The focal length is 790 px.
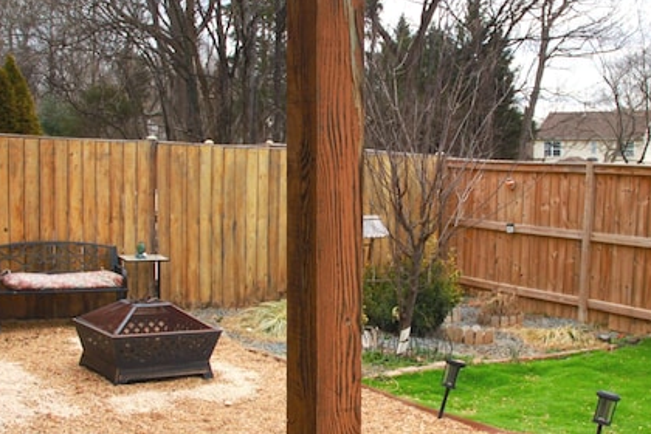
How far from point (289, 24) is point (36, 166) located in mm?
6559

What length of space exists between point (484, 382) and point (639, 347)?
6.71 ft

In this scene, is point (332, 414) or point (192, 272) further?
point (192, 272)

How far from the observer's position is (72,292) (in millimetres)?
7047

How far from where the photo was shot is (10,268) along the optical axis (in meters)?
7.39

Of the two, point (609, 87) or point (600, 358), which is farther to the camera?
point (609, 87)

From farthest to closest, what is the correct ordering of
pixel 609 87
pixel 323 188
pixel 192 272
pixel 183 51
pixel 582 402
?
pixel 609 87, pixel 183 51, pixel 192 272, pixel 582 402, pixel 323 188

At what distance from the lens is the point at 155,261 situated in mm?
7424

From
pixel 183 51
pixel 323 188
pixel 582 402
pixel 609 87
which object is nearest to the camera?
pixel 323 188

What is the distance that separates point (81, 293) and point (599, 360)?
15.5ft

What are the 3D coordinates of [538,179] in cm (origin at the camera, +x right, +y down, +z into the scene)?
(234, -42, 852)

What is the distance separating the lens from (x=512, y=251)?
890 cm

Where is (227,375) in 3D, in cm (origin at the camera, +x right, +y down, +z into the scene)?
(-71, 115, 577)

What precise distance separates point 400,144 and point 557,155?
20.5m

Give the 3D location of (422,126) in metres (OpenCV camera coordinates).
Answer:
(0.91, -0.85, 7.32)

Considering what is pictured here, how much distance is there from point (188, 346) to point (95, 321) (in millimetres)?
705

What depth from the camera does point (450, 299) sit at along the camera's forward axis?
7.43 metres

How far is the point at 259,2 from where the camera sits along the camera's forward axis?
45.6ft

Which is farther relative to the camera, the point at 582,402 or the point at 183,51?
the point at 183,51

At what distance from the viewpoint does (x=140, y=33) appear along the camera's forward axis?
14124 millimetres

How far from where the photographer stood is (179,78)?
15677 millimetres

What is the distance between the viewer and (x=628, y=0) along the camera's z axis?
598 inches

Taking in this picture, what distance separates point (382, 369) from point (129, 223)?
10.4 ft
